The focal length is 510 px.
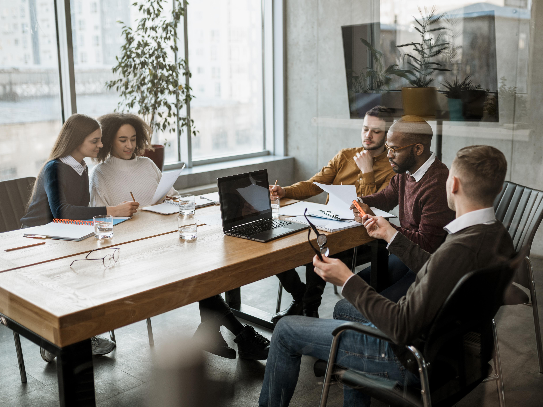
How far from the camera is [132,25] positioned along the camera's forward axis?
13.7 feet

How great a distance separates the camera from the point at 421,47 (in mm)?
2539

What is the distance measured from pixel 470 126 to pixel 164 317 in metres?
1.76

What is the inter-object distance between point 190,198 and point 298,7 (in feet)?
5.60

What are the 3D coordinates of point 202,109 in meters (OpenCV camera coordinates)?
(-0.54, -0.74, 4.01)

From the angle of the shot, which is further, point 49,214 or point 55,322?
point 49,214

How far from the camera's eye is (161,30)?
4136mm

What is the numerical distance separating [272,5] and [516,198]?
6.70 feet

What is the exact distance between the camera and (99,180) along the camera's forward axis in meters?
2.89

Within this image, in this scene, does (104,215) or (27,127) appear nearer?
(104,215)

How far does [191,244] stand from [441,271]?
101 cm

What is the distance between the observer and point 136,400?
7.21 ft

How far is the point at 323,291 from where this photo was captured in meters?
2.88

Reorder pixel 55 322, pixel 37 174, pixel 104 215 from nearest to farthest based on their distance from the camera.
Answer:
1. pixel 55 322
2. pixel 104 215
3. pixel 37 174

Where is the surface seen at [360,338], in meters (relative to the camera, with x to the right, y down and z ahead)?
(0.27, 0.42, 1.57)

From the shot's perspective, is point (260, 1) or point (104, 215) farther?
point (260, 1)

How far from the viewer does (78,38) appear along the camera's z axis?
13.0 ft

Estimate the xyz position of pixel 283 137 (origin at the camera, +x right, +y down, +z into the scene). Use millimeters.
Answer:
(84, -453, 3497)

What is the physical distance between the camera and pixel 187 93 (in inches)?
162

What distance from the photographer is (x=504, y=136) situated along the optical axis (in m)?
2.24

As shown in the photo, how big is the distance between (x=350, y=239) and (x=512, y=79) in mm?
999

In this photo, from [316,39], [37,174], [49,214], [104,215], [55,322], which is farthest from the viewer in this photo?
[37,174]

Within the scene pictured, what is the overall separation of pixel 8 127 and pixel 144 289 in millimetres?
2773
